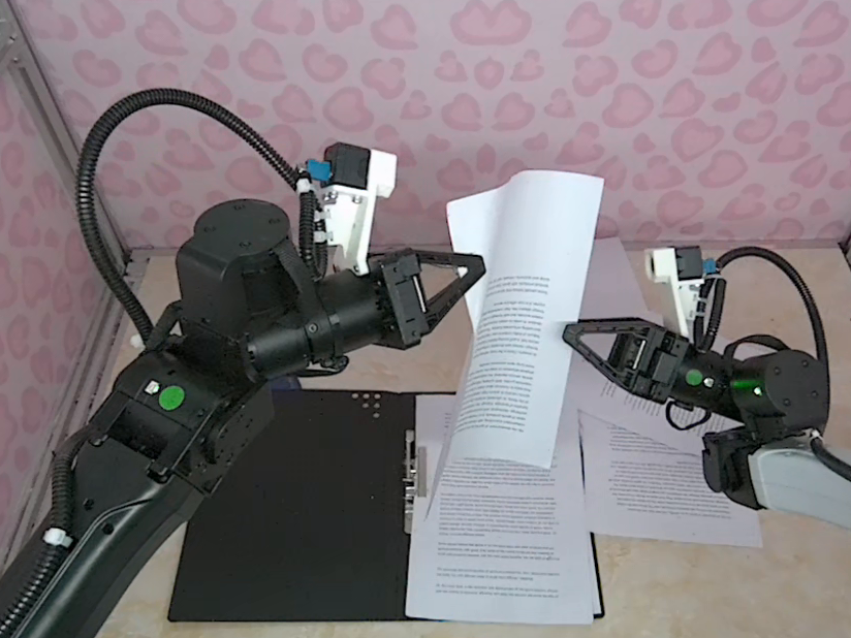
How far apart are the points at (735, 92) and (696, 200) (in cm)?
19.5
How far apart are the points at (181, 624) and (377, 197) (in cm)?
58.7
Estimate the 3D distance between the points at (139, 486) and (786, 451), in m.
0.52
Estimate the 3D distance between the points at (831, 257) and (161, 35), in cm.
104.7
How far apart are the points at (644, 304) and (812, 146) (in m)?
0.33
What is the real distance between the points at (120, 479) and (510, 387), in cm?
41.2
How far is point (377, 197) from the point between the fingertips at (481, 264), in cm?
10.5
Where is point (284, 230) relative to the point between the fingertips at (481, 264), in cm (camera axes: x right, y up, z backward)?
-12.4, 1.1, 14.1
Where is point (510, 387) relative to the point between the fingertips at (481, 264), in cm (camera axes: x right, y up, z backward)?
3.6, -11.1, -16.3
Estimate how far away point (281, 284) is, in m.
0.46
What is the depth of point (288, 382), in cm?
105.8
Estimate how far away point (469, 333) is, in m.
0.61
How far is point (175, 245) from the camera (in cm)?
126.5
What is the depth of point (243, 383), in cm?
48.0
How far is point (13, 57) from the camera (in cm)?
95.3
